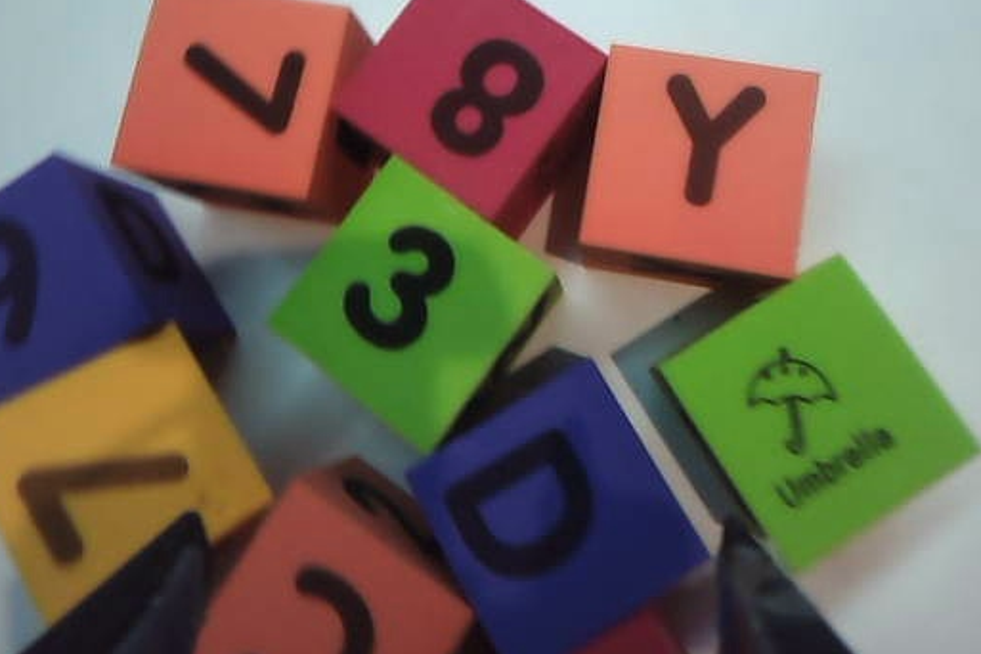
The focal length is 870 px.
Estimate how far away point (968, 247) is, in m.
0.246
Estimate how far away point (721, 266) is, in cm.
20.0
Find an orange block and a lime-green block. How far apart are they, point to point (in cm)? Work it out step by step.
Orange block: at (702, 142), depth ≈ 20.6 cm
Lime-green block: at (813, 400), depth ≈ 19.3 cm
Difference in the image plane ≈ 6.2 cm
Depth difference = 20.6 - 19.3 = 1.3 cm
Straight-line distance = √(difference in the image plane² + depth difference²) = √(6.2² + 1.3²) = 6.3 cm
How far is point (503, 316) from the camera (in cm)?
20.1
